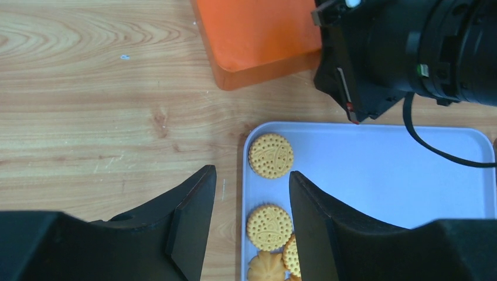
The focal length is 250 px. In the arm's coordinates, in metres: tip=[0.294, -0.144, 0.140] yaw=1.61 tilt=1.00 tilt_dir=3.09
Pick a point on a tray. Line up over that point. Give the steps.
Tray: at (364, 161)
Where the gripper would land: (236, 173)
Error right in the picture: about 0.148 m
Error up in the picture: about 0.016 m
Picture right, in the arm's axes = (cos(yaw), sin(yaw)) = (cos(1.61), sin(1.61)) = (-0.039, 0.999)
Picture up, in the arm's axes = (-sin(yaw), cos(yaw)) = (-0.999, -0.039)
Move = error right * picture right + error up * picture up = 0.148 * (-0.039, 0.999) + 0.016 * (-0.999, -0.039) = (-0.022, 0.147) m
Target = tip + move = (0.294, -0.144) + (-0.022, 0.147) = (0.272, 0.003) m
Distance to move = sqrt((-0.022)^2 + 0.147^2) = 0.149 m
Lined up before the move (within 0.02 m)? 0.149 >= 0.02, so no
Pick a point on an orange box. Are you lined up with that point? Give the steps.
Orange box: at (261, 36)
Where the gripper would land: (236, 173)
Error right in the picture: about 0.014 m
Error up in the picture: about 0.118 m
Picture right, in the arm's axes = (cos(yaw), sin(yaw)) = (cos(1.61), sin(1.61)) = (-0.039, 0.999)
Picture up, in the arm's axes = (-sin(yaw), cos(yaw)) = (-0.999, -0.039)
Move = error right * picture right + error up * picture up = 0.014 * (-0.039, 0.999) + 0.118 * (-0.999, -0.039) = (-0.118, 0.009) m
Target = tip + move = (0.294, -0.144) + (-0.118, 0.009) = (0.176, -0.135) m
Distance to move = sqrt((-0.118)^2 + 0.009^2) = 0.118 m
Lined up (within 0.02 m)? 0.118 >= 0.02, so no
